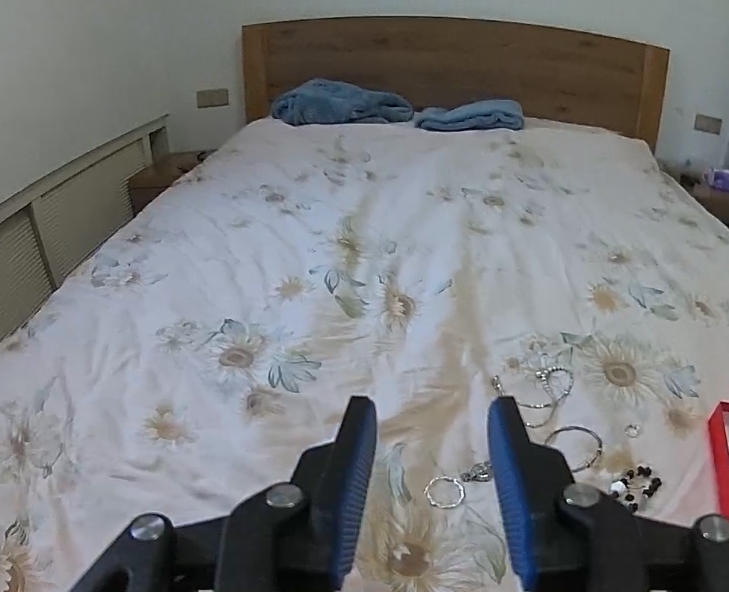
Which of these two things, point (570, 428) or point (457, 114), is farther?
point (457, 114)

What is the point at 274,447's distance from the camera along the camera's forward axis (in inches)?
19.05

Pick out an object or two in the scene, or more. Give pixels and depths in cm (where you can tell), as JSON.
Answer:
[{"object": "wooden headboard", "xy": [454, 66], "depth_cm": 168.5}, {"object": "silver bracelet", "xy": [445, 490]}, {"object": "floral duvet", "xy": [363, 272], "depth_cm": 81.7}]

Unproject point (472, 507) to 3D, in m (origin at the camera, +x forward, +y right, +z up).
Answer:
(0.428, 0.105, -0.219)

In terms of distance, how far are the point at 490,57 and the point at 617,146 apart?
25.17 inches

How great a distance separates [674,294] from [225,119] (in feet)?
6.503

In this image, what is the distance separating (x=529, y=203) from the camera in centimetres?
107.5

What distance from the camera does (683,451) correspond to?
1.435ft

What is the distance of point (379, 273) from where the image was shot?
0.813 m

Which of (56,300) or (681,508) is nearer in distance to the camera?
(681,508)

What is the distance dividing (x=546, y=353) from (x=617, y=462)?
200 mm

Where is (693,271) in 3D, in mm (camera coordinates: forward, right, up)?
(790, 690, 50)

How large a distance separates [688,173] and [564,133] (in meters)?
0.876

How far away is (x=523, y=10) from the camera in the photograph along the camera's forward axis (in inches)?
61.48

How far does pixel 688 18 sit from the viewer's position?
1.400 metres

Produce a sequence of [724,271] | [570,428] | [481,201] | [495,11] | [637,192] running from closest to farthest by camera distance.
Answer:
[570,428] → [724,271] → [481,201] → [637,192] → [495,11]

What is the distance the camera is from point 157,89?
1.889 meters

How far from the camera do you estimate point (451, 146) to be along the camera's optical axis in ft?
4.577
